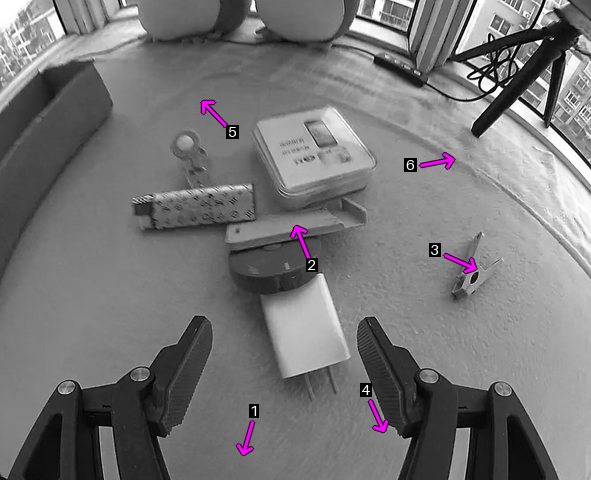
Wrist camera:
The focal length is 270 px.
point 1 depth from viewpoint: 115 millimeters.
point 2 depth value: 146 millimeters.
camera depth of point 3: 156 millimeters.
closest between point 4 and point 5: Point 4.
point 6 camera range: 214 millimeters.
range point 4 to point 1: 82 millimeters.
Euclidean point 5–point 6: 238 millimeters.
